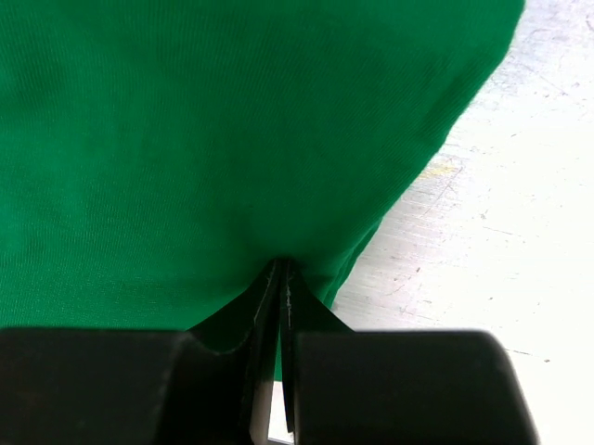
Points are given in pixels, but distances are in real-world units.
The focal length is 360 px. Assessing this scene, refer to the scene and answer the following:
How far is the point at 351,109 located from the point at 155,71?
0.191 feet

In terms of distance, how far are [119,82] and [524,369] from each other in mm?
212

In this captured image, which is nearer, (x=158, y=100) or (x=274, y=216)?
(x=158, y=100)

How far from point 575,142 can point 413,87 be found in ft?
0.178

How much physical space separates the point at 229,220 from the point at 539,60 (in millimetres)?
106

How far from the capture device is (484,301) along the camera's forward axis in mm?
155

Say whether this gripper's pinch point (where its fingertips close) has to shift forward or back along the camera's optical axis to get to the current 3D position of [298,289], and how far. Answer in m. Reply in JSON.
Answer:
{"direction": "back", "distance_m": 0.042}

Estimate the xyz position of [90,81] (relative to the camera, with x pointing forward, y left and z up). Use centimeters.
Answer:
(10.6, 6.1, 4.3)

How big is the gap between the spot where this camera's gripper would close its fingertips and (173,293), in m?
0.047

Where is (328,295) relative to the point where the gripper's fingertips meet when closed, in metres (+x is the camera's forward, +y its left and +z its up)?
(0.007, -0.019, -0.012)

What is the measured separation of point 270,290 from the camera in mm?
107

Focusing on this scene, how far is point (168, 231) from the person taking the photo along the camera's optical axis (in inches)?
5.29

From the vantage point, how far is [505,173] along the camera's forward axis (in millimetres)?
120

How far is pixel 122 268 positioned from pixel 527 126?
0.495 ft

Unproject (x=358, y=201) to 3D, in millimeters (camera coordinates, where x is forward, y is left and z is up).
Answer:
(125, -21, 9)

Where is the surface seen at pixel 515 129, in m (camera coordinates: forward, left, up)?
(0.111, -0.067, 0.030)

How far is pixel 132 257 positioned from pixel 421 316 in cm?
12.7

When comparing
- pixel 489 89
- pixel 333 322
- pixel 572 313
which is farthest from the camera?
pixel 572 313

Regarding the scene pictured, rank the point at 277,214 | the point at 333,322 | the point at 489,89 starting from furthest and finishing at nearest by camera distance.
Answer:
1. the point at 277,214
2. the point at 489,89
3. the point at 333,322

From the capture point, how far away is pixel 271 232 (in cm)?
13.4

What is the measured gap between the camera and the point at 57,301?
15.2 centimetres

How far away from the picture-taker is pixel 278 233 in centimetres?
13.4

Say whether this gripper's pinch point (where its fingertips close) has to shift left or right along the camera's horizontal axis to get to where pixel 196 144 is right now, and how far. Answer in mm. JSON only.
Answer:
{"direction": "left", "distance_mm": 26}

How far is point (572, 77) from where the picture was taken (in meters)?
0.100

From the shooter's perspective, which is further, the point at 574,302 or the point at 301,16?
the point at 574,302

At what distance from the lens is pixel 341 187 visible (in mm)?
122
